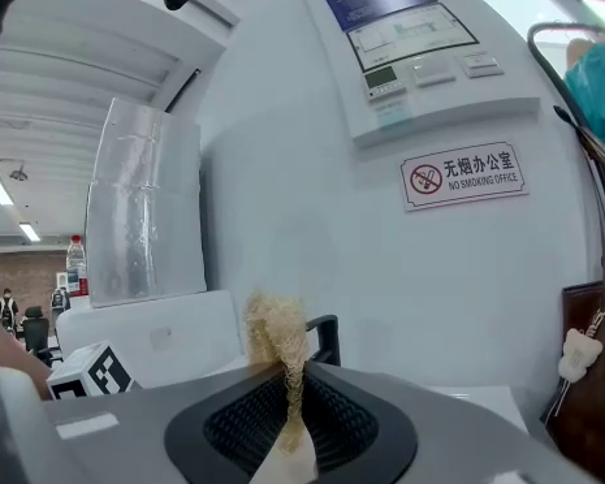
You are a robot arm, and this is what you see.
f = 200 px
deeper of the surface at (x=141, y=289) and the scrubber @ (x=275, y=325):
The surface at (x=141, y=289)
the surface at (x=122, y=299) distance from viewpoint:
39.1 centimeters
the surface at (x=397, y=299) camera range:
37.2 centimeters
the surface at (x=285, y=292) depth from viewpoint:
52.2 centimeters
estimated depth of the surface at (x=223, y=255):
68.2 centimeters
